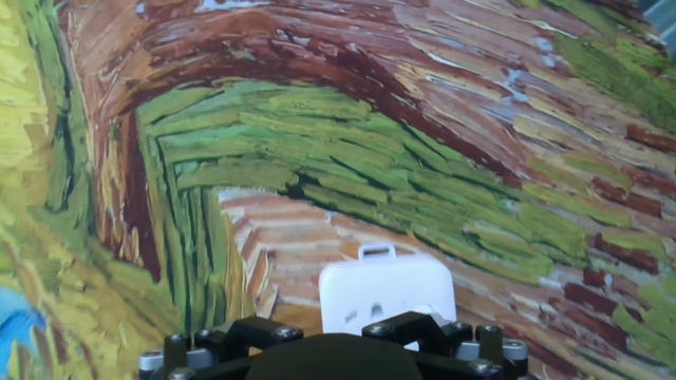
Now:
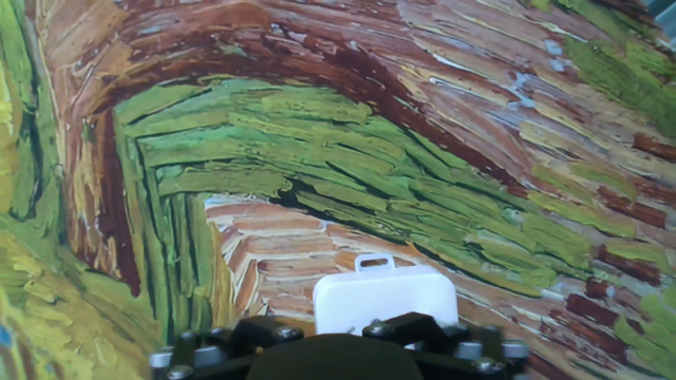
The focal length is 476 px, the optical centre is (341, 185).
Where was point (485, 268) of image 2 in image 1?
[483, 257]
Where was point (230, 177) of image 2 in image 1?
[242, 172]
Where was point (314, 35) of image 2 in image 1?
[316, 39]
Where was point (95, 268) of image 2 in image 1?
[120, 257]
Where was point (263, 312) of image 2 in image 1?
[273, 300]
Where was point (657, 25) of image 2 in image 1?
[646, 20]
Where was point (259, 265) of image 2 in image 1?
[268, 253]
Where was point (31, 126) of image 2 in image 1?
[64, 127]
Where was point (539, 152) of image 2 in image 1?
[532, 144]
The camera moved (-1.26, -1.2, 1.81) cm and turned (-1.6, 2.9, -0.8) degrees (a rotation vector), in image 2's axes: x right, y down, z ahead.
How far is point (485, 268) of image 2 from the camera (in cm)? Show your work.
In image 1: (483, 257)
Lens distortion: small
With the camera's turn undone = (483, 257) rotated by (1.6, -2.9, 0.8) degrees = (456, 244)
Shift in x = 456 − 485 = -29 px
Pixels from centre = 456 − 341 = 115 px
Depth = (focal length × move right − pixels from centre × move ahead) ÷ shift = (476 × (-1.26) − 115 × 1.81) ÷ (-29) = (-599.76 − 208.15) ÷ (-29) = -807.91 ÷ (-29) = 27.9 cm
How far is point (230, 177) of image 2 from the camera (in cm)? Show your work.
In image 1: (242, 172)
Lens distortion: small
With the camera's turn undone = (242, 172) rotated by (1.6, -2.9, 0.8) degrees = (217, 157)
Shift in y = 157 − 177 = -20 px
Pixels from centre = 157 − 185 = -28 px
Depth = (focal length × move down − pixels from centre × move ahead) ÷ shift = (476 × (-1.2) − (-28) × 1.81) ÷ (-20) = (-571.2 − (-50.68)) ÷ (-20) = -520.52 ÷ (-20) = 26.0 cm
